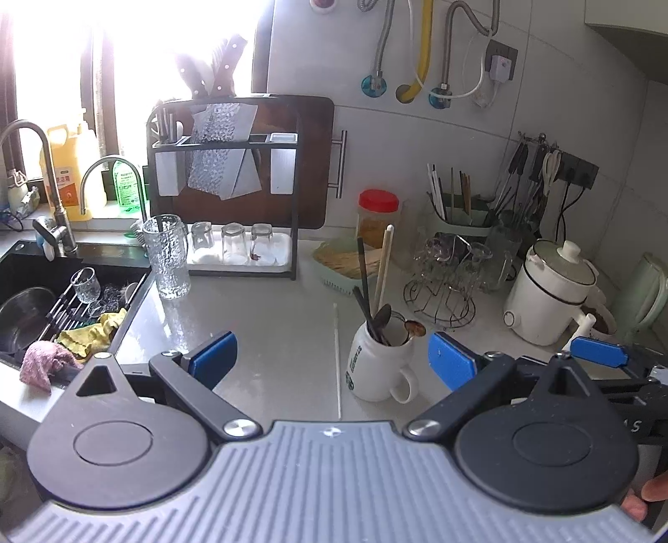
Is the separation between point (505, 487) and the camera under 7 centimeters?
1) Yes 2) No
1
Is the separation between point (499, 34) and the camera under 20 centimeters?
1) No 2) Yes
1
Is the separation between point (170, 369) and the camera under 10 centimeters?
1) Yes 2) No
1
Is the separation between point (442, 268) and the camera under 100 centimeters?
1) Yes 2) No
1
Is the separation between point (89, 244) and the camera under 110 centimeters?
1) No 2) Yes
2
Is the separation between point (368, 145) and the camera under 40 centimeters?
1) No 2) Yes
1
